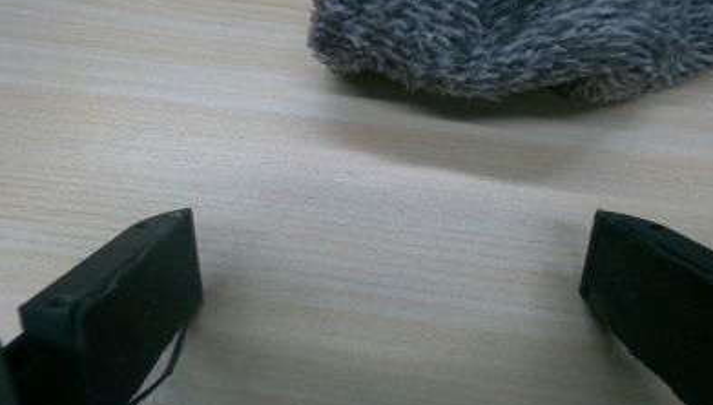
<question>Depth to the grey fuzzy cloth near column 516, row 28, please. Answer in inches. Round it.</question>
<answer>4 inches</answer>
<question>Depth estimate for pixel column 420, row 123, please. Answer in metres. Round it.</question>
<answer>0.12 metres</answer>
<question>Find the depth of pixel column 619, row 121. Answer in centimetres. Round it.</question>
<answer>12 centimetres</answer>
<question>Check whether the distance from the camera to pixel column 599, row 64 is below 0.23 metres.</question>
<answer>yes</answer>
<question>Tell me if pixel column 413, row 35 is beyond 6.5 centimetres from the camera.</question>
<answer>yes</answer>
